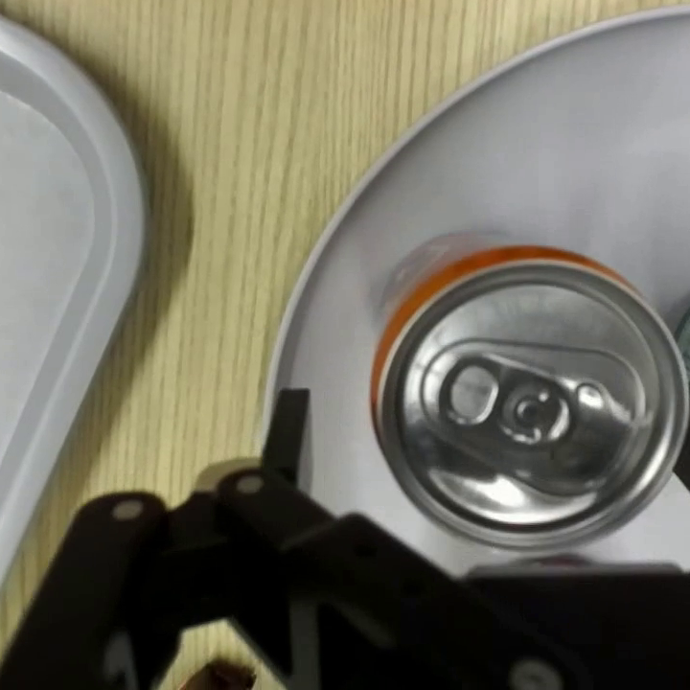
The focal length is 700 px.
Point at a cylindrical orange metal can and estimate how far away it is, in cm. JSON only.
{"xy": [531, 381], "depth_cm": 13.8}
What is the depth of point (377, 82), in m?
0.214
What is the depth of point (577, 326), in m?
0.137
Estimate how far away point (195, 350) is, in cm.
23.2
